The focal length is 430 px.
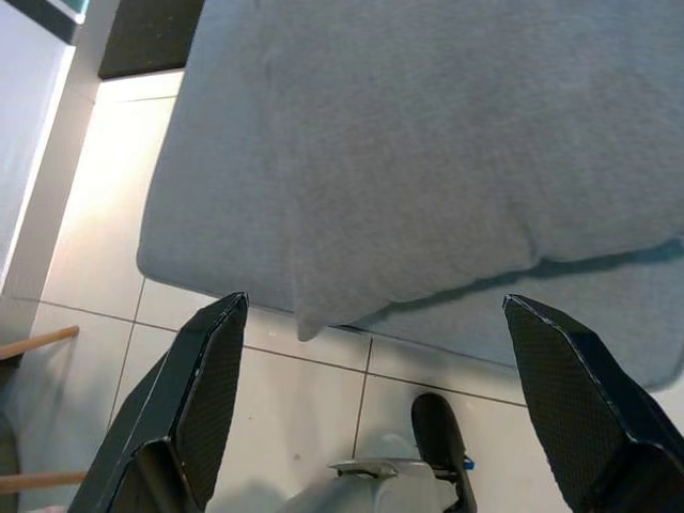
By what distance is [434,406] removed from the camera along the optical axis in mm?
667

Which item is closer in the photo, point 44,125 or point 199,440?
point 199,440

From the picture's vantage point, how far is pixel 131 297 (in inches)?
38.72

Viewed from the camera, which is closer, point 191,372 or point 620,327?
point 191,372

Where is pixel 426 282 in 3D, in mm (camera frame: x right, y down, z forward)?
(46, 16, 236)

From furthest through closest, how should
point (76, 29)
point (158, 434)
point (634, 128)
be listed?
point (76, 29) > point (634, 128) > point (158, 434)

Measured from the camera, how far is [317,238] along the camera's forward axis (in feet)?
0.844

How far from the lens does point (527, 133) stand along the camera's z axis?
21.5cm

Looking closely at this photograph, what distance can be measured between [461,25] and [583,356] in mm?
214

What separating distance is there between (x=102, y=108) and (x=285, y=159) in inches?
45.58

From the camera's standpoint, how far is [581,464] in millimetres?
79

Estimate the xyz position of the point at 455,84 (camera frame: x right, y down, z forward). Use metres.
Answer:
(0.061, -0.091, 0.230)

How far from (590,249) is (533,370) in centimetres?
15.1

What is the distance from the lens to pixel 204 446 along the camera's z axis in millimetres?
78

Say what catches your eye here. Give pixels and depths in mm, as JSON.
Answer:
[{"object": "pillow", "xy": [426, 160], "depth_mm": 232}]

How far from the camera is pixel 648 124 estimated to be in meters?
0.197

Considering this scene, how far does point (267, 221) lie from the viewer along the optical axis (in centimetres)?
41.4

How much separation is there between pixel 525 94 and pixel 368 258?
4.62 inches
